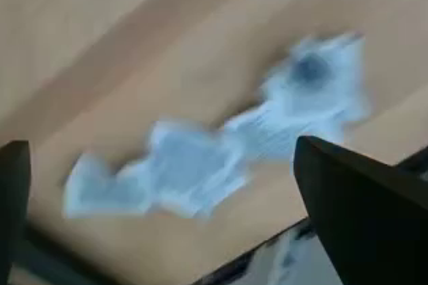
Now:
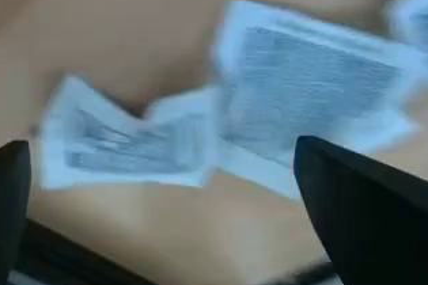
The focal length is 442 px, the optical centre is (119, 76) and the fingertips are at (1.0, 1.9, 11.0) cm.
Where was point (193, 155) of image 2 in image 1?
[142, 196]
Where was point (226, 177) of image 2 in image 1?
[159, 209]
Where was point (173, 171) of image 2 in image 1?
[131, 204]
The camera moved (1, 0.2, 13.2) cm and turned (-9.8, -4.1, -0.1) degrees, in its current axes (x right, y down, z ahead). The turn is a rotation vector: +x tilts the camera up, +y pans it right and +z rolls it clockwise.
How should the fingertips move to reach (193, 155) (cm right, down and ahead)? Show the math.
In image 1: (142, 196)
Lens distortion: small
With the camera's turn undone = (142, 196) rotated by (9.8, 4.1, 0.1) degrees = (173, 118)
Shift in y = 118 − 155 = -37 px
Pixels from centre = 118 − 76 = 42 px
Depth = (focal length × move down − pixels from centre × move ahead) ÷ shift = (442 × 0.2 − 42 × 13.2) ÷ (-37) = (88.4 − 554.4) ÷ (-37) = -466 ÷ (-37) = 12.6 cm
Right of the camera = (x − centre x) × depth ÷ focal length = (193 − 119) × 12.6 ÷ 442 = 2.1 cm
Down from the camera = (y − centre y) × depth ÷ focal length = (155 − 76) × 12.6 ÷ 442 = 2.3 cm
Offset = (right, down, depth) − fingertips = (2.1, 2.3, 12.6) − (1.0, 1.9, 11.0) = (1.1, 0.4, 1.6) cm
Would the fingertips close on that exact spot? maybe
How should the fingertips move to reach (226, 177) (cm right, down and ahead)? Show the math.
In image 1: (159, 209)
Lens distortion: small
With the camera's turn undone = (159, 209) rotated by (9.8, 4.1, 0.1) degrees = (189, 131)
Shift in y = 131 − 177 = -46 px
Pixels from centre = 131 − 76 = 55 px
Depth = (focal length × move down − pixels from centre × move ahead) ÷ shift = (442 × 0.2 − 55 × 13.2) ÷ (-46) = (88.4 − 726) ÷ (-46) = -637.6 ÷ (-46) = 13.9 cm
Right of the camera = (x − centre x) × depth ÷ focal length = (226 − 119) × 13.9 ÷ 442 = 3.4 cm
Down from the camera = (y − centre y) × depth ÷ focal length = (177 − 76) × 13.9 ÷ 442 = 3.2 cm
Offset = (right, down, depth) − fingertips = (3.4, 3.2, 13.9) − (1.0, 1.9, 11.0) = (2.4, 1.3, 2.9) cm
Would the fingertips close on that exact spot? no
